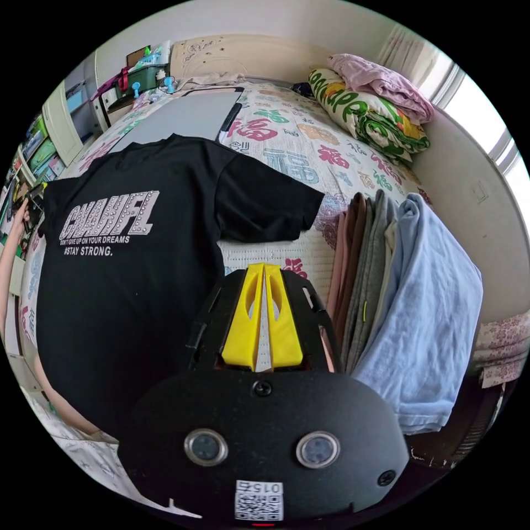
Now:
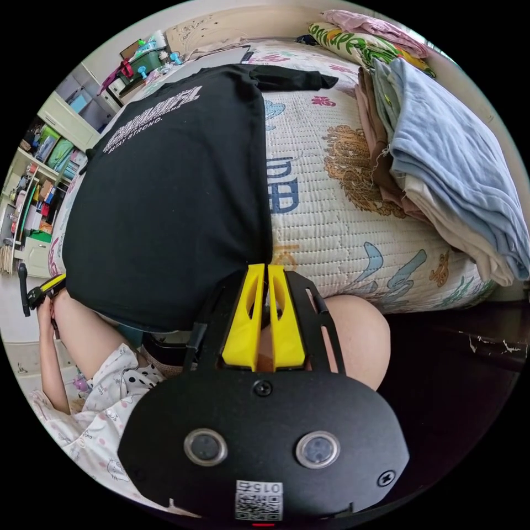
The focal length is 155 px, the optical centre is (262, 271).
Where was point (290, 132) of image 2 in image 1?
hidden
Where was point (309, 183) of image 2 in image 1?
hidden
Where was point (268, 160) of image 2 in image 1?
hidden
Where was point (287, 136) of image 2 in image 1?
hidden
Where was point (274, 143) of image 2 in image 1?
hidden
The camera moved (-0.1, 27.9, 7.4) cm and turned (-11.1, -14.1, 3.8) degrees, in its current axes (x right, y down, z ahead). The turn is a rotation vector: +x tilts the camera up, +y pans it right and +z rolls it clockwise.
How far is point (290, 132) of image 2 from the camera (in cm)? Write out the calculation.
Match in image 1: hidden, so can't triangulate
Estimated depth ~ 17.9 cm
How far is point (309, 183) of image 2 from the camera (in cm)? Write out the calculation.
Match in image 1: hidden, so can't triangulate
Estimated depth ~ 16.7 cm
